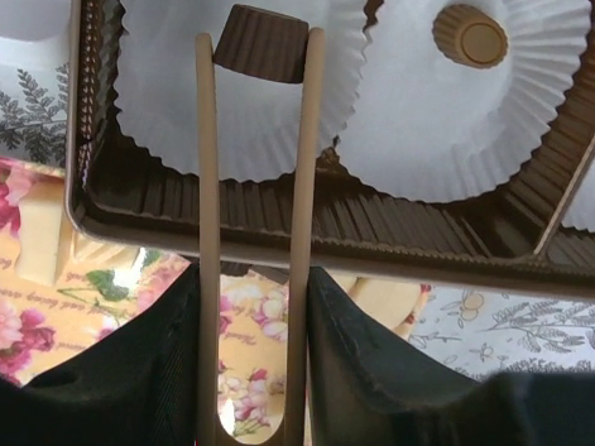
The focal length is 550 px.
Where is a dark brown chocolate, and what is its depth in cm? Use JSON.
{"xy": [259, 37], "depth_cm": 14.2}
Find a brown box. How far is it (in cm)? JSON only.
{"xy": [476, 233], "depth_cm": 20.1}
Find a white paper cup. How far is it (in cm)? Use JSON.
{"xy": [161, 101], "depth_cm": 18.4}
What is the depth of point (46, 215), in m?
0.192
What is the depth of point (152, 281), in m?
0.232
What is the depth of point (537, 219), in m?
0.189
